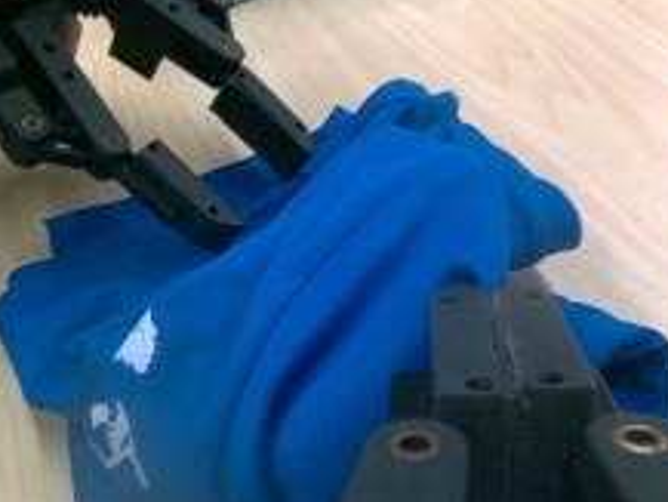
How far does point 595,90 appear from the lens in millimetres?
280

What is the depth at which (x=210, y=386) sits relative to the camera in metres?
0.15

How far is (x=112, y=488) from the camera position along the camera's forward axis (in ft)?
0.56

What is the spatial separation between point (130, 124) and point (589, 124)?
8.21 inches

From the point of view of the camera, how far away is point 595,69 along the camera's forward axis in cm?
29.0

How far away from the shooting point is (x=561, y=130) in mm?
268

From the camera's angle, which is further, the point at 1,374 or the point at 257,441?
the point at 1,374

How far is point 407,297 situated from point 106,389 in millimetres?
80

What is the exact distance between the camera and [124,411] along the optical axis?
16.0 centimetres

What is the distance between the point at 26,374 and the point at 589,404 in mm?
186

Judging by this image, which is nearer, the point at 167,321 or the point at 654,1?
the point at 167,321

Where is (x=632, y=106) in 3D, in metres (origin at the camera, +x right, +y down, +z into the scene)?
(0.124, -0.060, 0.268)

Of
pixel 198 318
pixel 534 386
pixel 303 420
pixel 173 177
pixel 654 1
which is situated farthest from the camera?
pixel 654 1

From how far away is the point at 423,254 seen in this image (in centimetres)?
13.4

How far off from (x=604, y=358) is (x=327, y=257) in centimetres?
8.2

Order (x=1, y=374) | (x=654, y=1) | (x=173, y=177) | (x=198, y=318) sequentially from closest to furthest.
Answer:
(x=198, y=318)
(x=173, y=177)
(x=1, y=374)
(x=654, y=1)

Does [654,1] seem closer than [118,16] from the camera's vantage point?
No

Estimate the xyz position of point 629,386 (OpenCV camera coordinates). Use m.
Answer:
(0.083, 0.038, 0.177)

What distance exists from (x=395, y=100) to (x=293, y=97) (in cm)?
10.4

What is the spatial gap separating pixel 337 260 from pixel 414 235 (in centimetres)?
1.6

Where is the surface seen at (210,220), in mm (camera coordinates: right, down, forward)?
(-39, -10, 224)

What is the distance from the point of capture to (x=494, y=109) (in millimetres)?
286

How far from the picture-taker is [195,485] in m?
0.15
